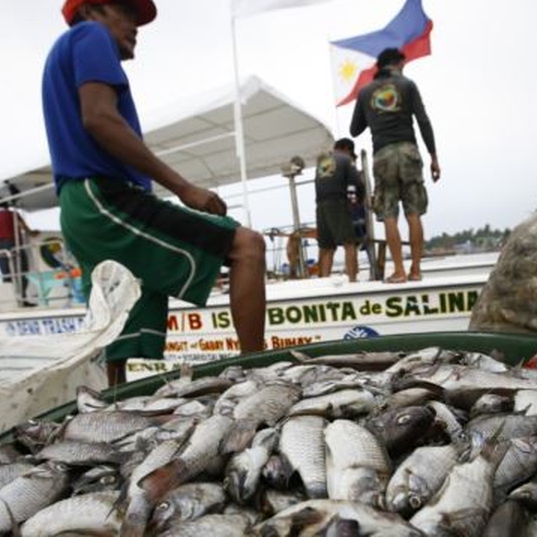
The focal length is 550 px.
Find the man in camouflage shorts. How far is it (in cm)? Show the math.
Location: (398, 156)
Endpoints: (389, 48), (410, 279)
Size in pixels = sqrt((410 - 389)^2 + (279 - 48)^2) = 232 px
Physical size ≈ 146.5 cm
Distance = focal length * physical size / size in pixels = 550 * 146.5 / 232 = 347.3 cm
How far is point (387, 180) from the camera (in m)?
3.480
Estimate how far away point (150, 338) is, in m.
2.284
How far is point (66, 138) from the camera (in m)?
2.119
